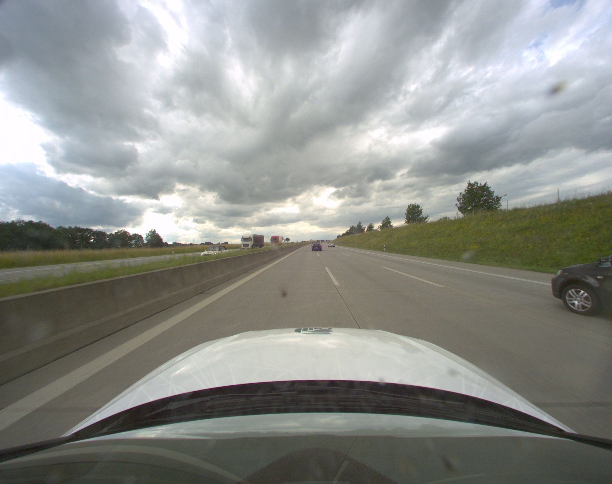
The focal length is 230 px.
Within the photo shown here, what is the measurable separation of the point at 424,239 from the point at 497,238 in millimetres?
13623

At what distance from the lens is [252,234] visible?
211 feet

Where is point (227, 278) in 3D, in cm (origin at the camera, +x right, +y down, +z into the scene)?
(-342, 152, 945)

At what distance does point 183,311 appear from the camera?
204 inches

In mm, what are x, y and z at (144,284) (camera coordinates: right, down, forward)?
(-3542, 916, 4892)

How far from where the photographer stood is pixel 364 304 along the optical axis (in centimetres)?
560

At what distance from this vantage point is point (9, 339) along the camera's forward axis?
2.65m

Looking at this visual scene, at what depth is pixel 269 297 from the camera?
21.3 ft

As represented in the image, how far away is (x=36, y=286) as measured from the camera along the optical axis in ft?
10.5

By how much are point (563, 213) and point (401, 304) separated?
77.1 ft

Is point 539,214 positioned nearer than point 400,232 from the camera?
Yes

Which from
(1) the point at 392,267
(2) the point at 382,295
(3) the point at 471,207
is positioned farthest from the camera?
(3) the point at 471,207

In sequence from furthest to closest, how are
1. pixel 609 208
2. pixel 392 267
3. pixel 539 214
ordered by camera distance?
pixel 539 214, pixel 609 208, pixel 392 267

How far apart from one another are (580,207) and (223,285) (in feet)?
89.5

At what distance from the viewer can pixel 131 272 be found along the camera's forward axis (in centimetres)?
497

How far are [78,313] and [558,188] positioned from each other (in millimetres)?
33476

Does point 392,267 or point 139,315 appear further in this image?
point 392,267

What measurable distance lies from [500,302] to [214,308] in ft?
22.7

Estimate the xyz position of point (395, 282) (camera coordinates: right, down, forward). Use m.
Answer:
(3.21, 1.54, 8.63)

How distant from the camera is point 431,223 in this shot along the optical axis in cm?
4318

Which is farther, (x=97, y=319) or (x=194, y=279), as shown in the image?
(x=194, y=279)

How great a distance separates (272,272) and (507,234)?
73.1 feet

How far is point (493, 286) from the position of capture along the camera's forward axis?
25.0 feet
